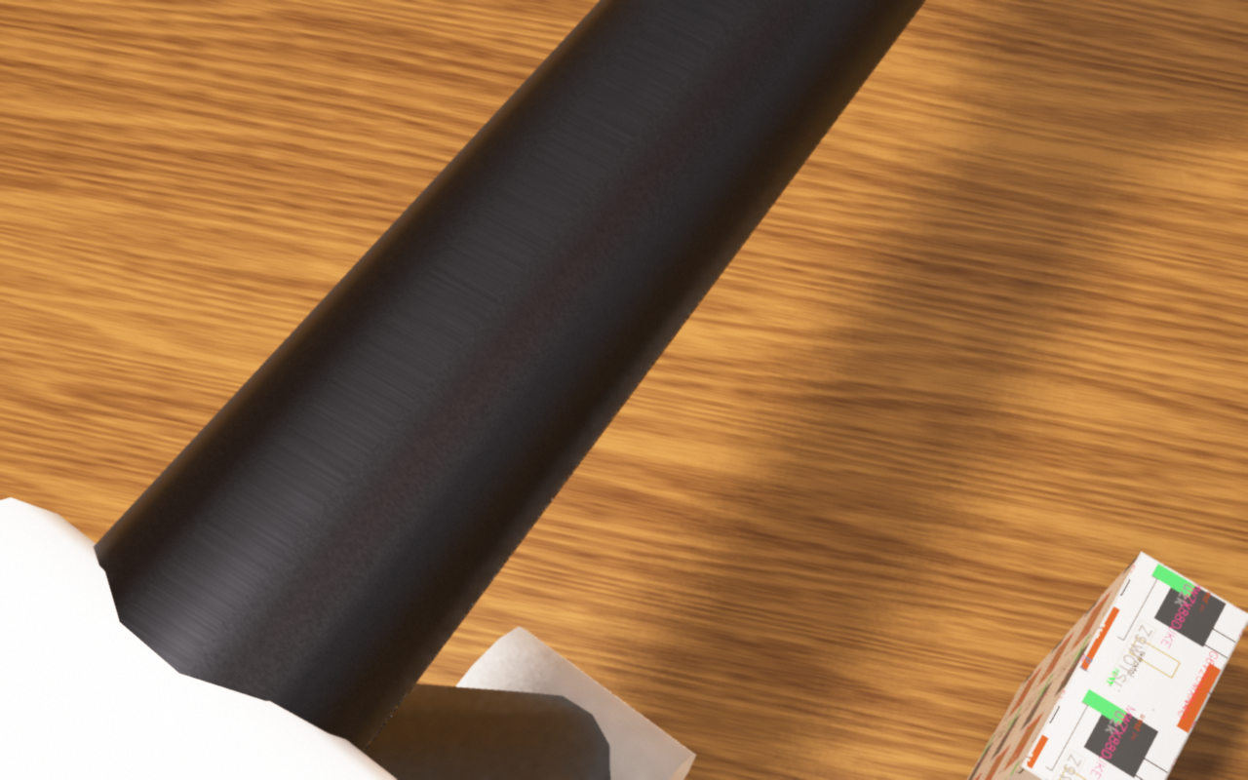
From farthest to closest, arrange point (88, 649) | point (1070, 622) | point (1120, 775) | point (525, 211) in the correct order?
1. point (1070, 622)
2. point (1120, 775)
3. point (525, 211)
4. point (88, 649)

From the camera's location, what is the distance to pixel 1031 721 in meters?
0.595

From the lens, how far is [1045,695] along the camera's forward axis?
0.599 m

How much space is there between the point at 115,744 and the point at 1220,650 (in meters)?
0.438

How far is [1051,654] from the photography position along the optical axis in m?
0.675

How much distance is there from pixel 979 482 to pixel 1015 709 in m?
0.124

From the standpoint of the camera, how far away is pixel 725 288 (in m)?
0.816

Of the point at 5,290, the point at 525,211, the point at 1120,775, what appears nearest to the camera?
the point at 525,211

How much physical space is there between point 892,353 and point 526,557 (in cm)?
20.0

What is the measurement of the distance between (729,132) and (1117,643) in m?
0.330

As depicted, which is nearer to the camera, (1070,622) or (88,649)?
(88,649)

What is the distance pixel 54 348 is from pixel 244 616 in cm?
61.7

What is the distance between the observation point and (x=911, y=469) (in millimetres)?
778

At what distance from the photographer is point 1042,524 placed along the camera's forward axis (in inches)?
30.23

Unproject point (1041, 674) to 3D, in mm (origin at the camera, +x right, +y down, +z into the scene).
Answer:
(165, 112, 666)

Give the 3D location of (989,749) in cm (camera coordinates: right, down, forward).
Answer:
(15.2, 14.9, 69.9)

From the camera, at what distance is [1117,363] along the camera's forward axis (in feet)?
2.629

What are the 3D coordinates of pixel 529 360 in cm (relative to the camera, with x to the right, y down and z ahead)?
(-1.4, -0.5, 25.7)

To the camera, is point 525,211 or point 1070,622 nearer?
point 525,211

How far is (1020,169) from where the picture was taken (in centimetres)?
84.5

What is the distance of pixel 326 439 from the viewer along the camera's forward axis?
0.241m

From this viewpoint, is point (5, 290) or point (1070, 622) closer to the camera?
point (1070, 622)

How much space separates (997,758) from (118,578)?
0.474 meters
